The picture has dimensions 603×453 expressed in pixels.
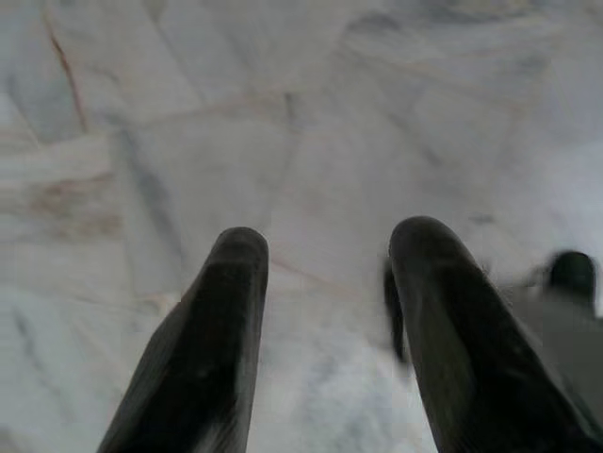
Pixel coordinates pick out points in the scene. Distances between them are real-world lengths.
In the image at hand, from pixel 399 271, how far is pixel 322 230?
1.835ft

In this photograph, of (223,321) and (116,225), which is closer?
(223,321)

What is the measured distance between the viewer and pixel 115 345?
0.760 metres

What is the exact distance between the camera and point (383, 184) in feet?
2.106

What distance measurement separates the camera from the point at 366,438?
0.645 metres

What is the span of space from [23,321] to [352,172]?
76.7cm

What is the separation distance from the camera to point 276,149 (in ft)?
2.208

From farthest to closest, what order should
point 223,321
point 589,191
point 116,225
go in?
1. point 116,225
2. point 589,191
3. point 223,321

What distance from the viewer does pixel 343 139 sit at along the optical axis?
652 mm

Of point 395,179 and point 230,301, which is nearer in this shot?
point 230,301

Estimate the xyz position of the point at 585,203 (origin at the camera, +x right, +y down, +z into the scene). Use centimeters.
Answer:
(43.9, -3.5, 59.3)

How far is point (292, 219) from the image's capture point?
66.6cm

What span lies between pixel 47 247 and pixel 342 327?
64.6 centimetres

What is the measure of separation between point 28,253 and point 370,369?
753mm

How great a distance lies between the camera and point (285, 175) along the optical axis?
2.197ft

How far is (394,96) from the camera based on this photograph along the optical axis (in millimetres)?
639

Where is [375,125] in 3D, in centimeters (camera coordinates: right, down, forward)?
(12.0, -17.0, 64.4)

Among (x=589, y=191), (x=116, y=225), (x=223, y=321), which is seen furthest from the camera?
(x=116, y=225)

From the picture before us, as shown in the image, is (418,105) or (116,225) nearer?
(418,105)

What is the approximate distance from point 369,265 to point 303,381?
0.233 meters

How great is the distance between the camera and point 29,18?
2.742ft

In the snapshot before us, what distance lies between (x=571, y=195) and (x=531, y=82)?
191mm

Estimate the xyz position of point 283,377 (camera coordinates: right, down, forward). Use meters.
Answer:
(-0.037, 0.265, 0.670)
